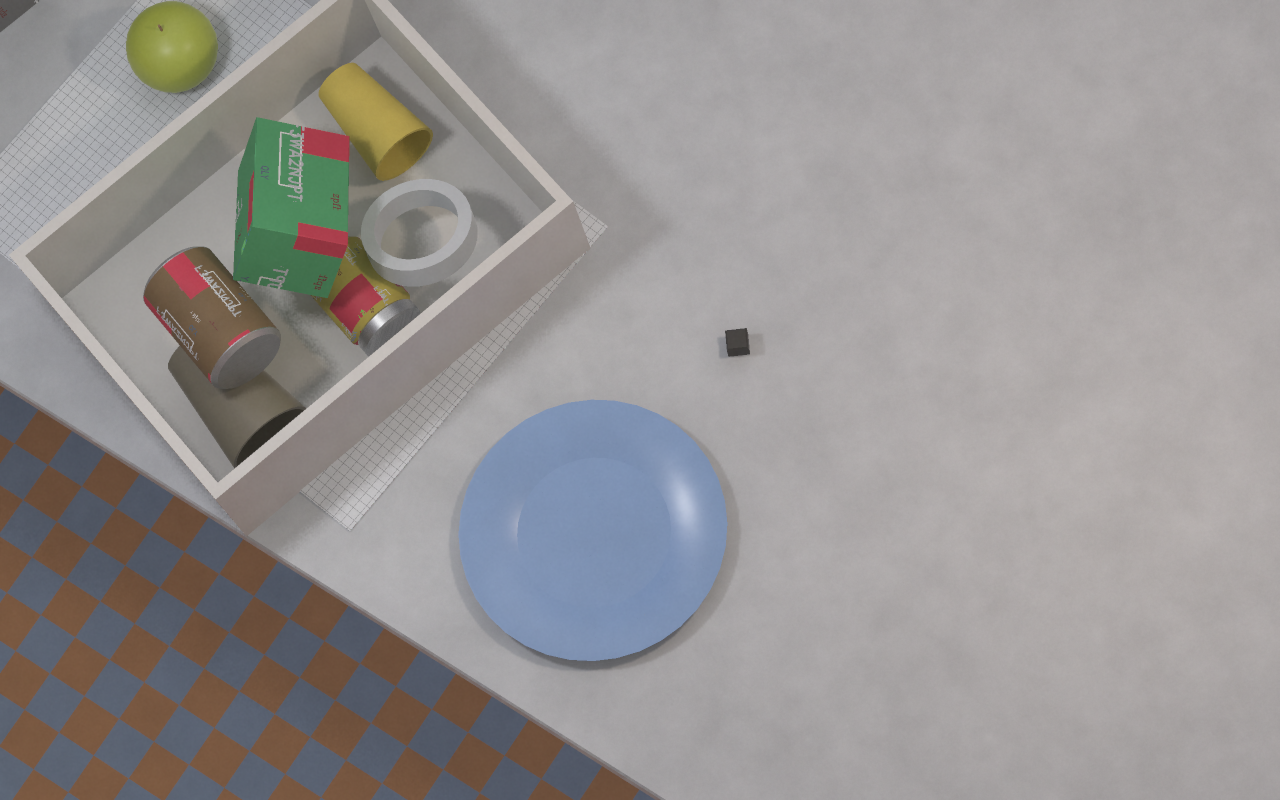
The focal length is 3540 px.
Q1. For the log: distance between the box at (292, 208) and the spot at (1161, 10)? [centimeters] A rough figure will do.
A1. ~80 centimetres

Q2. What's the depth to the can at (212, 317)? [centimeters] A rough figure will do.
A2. ~304 centimetres

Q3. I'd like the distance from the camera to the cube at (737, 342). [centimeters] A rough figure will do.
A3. ~311 centimetres

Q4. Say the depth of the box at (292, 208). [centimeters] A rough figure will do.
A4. ~305 centimetres

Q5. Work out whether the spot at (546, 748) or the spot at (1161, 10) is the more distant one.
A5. The spot at (546, 748)

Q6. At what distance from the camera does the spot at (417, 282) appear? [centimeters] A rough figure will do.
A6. ~310 centimetres

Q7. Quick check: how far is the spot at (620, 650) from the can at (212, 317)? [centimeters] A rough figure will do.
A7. ~45 centimetres

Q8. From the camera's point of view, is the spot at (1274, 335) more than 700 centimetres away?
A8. No

